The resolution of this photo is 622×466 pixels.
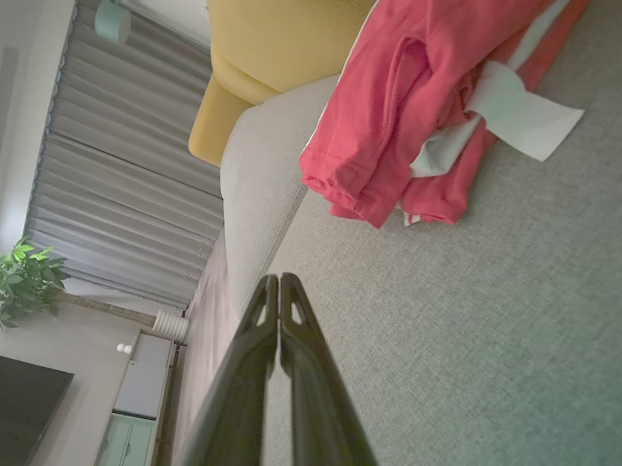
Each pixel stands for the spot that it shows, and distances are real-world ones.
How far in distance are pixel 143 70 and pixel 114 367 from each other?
286.7 centimetres

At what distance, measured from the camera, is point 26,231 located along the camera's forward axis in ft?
10.40

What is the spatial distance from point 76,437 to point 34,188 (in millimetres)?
2526

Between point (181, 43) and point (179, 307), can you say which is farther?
point (179, 307)

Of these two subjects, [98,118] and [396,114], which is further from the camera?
[98,118]

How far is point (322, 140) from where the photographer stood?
21.6 cm

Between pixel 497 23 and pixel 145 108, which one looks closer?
pixel 497 23

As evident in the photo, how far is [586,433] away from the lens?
0.345ft

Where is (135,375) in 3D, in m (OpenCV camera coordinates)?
(-1.404, 1.137, 2.331)

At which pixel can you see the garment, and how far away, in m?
(405, 110), 0.171 m

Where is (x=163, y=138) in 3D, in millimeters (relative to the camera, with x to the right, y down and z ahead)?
(-1550, -1003, 3292)

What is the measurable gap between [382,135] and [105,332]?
3.66 m

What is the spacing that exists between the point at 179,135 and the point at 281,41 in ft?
9.77

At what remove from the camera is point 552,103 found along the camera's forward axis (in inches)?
6.31

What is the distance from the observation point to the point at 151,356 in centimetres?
258.6

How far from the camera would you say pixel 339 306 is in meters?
0.23

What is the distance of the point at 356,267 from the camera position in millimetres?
237

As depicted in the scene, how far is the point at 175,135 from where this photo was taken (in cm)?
331.8
